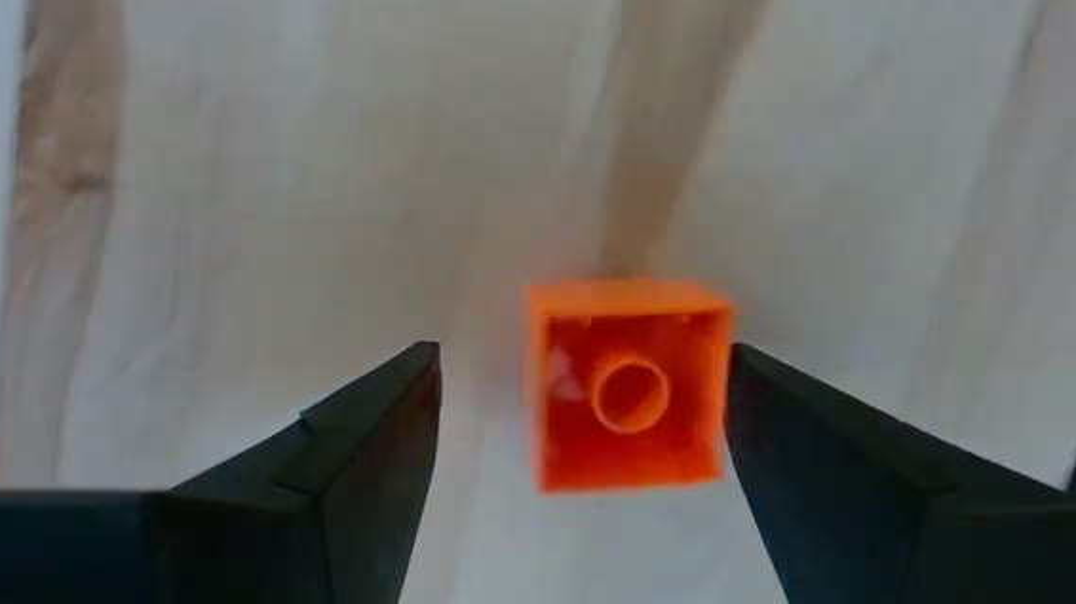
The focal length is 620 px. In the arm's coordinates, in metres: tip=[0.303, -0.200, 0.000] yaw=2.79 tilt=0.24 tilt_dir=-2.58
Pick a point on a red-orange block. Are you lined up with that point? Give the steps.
Red-orange block: at (630, 335)
Going straight down, the gripper lands at: (592, 375)
Error right in the picture ≈ 0.006 m
Error up in the picture ≈ 0.007 m
Picture right, in the arm's axes = (cos(yaw), sin(yaw)) = (cos(2.79), sin(2.79)) = (-0.939, 0.344)
Picture up, in the arm's axes = (-sin(yaw), cos(yaw)) = (-0.344, -0.939)
Move = error right × picture right + error up × picture up = 0.006 × (-0.939, 0.344) + 0.007 × (-0.344, -0.939) = (-0.008, -0.005) m
Goal = tip + move = (0.303, -0.200) + (-0.008, -0.005) = (0.295, -0.205) m
Distance to move = √((-0.008)² + (-0.005)²) = 0.009 m
Lined up (within 0.02 m)? 0.009 < 0.02, so yes
